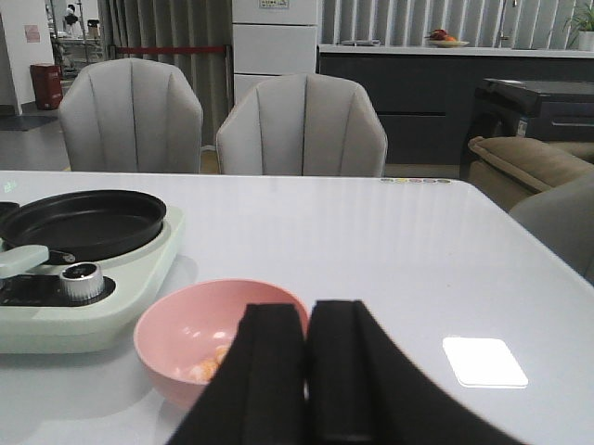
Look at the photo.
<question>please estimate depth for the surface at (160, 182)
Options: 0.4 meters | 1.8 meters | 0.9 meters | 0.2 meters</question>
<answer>0.9 meters</answer>
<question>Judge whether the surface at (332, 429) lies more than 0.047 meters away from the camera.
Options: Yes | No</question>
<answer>Yes</answer>
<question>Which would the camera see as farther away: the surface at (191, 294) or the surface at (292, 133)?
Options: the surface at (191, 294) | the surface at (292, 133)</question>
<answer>the surface at (292, 133)</answer>
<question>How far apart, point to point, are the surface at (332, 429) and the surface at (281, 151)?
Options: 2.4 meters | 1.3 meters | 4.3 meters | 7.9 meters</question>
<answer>1.3 meters</answer>
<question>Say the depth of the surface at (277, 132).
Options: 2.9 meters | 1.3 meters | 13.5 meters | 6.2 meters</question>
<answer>1.3 meters</answer>
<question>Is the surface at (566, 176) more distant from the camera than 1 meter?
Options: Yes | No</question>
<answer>Yes</answer>
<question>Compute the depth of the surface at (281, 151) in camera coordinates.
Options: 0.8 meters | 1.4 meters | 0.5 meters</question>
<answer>1.4 meters</answer>
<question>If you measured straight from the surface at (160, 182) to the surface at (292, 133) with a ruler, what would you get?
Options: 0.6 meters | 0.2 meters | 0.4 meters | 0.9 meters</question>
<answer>0.6 meters</answer>
